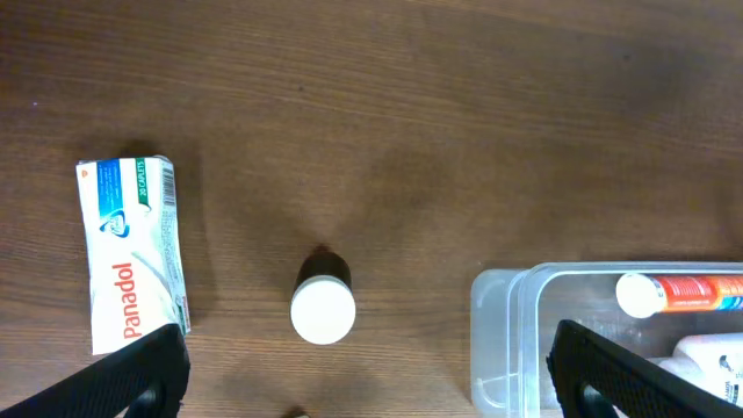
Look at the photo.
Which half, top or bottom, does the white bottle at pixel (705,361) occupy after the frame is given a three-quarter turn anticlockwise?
bottom
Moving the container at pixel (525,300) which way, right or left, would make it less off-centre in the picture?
left
